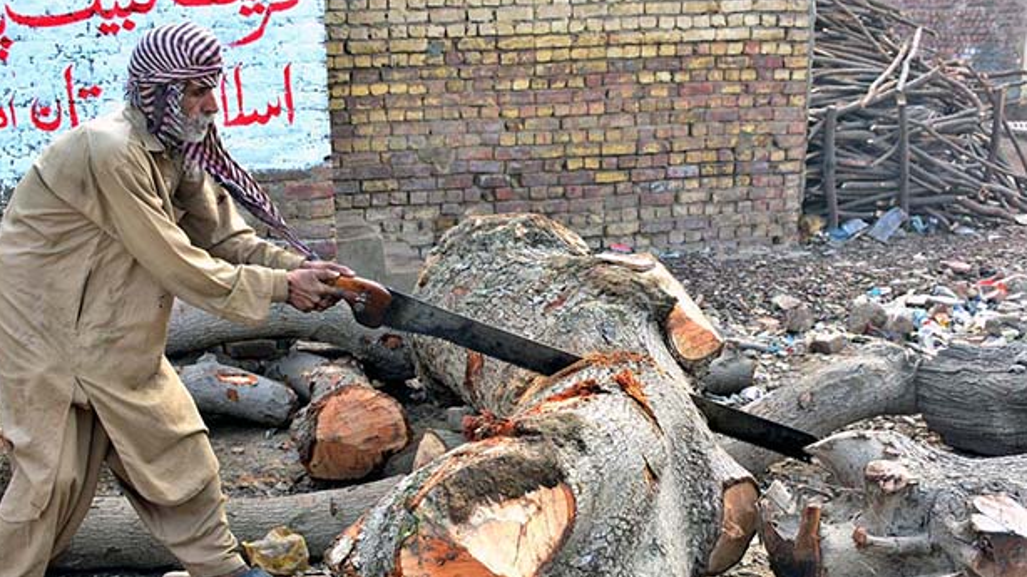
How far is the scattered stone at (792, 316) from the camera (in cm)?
650.4
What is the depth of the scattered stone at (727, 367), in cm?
532.0
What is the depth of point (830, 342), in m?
5.820
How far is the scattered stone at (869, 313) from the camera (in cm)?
627.7
